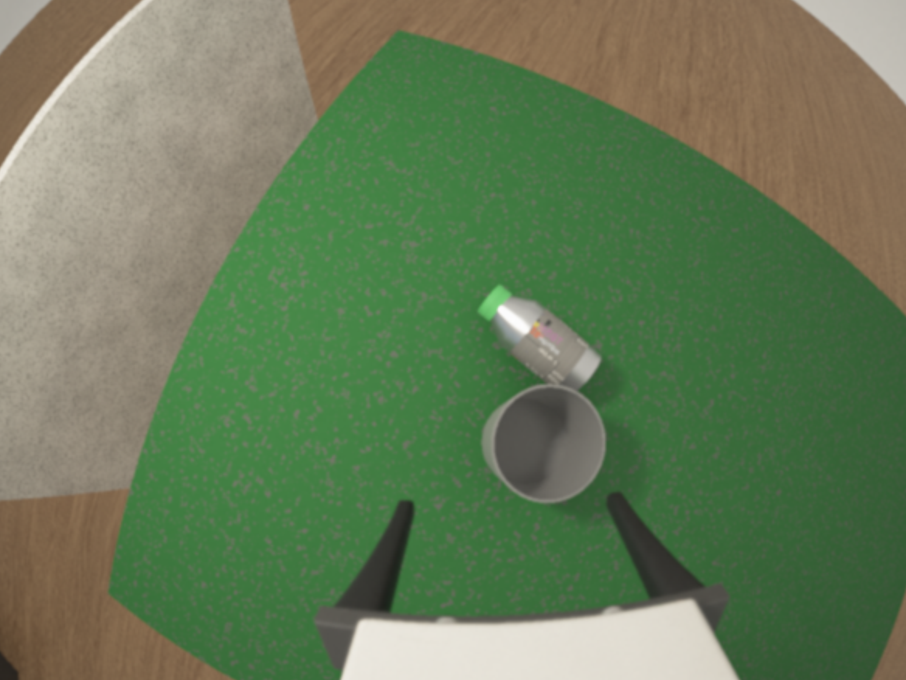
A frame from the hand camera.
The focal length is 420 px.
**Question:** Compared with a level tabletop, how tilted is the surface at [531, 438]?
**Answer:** About 0 deg

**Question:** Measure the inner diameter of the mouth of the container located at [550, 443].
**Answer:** About 8.1 cm

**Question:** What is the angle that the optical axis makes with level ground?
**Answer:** About 77 deg

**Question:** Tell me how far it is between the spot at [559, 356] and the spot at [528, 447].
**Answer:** About 8.7 cm

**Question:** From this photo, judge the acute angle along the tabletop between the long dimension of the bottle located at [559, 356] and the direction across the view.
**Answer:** About 40 deg

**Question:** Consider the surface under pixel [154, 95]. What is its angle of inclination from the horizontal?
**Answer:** About 90 deg

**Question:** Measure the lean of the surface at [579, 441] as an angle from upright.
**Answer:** About 3 deg

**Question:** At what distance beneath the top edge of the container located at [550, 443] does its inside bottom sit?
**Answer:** About 7.2 cm

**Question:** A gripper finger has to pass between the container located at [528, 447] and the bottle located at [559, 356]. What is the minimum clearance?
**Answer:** About 0.7 cm

